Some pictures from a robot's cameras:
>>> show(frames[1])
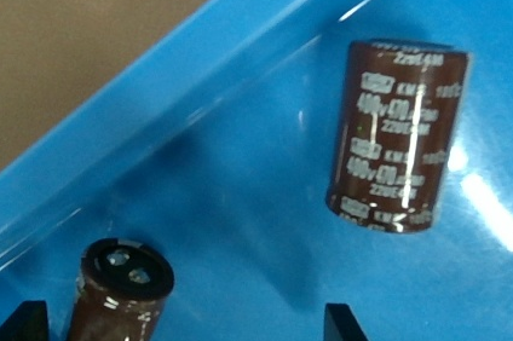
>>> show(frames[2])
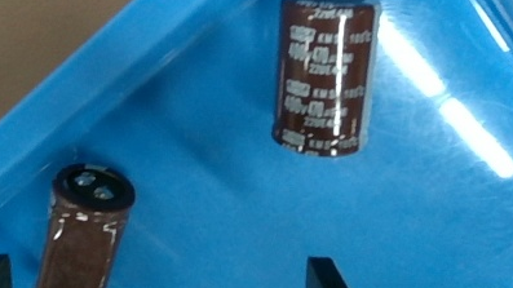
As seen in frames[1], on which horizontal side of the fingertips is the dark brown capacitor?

right

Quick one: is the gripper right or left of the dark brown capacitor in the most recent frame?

right

